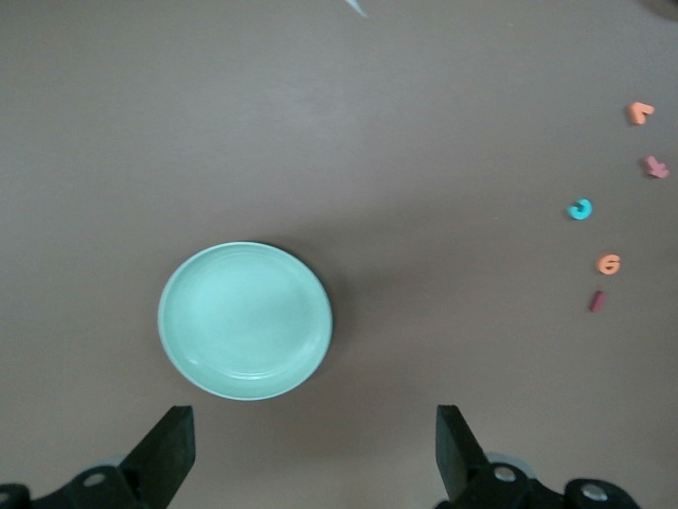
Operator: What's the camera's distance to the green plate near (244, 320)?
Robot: 49.6 cm
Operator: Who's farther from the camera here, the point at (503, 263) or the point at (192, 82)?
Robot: the point at (503, 263)
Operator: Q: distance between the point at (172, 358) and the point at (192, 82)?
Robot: 30.9 cm
